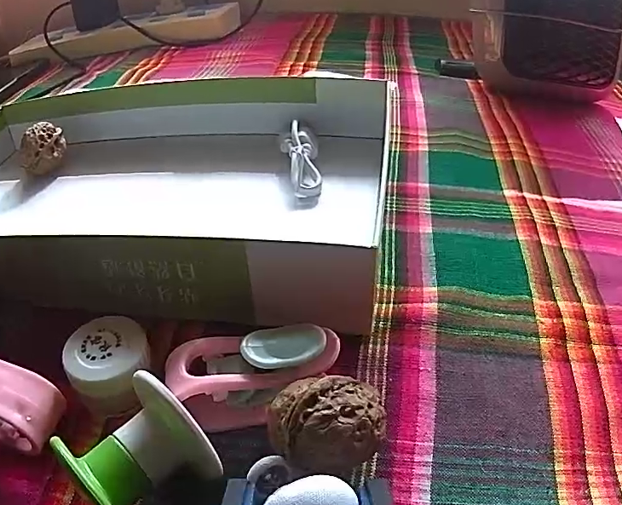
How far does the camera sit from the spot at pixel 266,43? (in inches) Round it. I'd say 18 inches.
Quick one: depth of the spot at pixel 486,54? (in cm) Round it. That's 34 centimeters.
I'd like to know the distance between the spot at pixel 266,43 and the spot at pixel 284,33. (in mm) Somewhere around 39 millimeters.
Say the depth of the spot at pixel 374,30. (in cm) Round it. The camera is 50 centimeters from the spot at pixel 374,30.
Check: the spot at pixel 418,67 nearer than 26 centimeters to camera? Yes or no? No
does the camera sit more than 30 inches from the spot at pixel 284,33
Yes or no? No
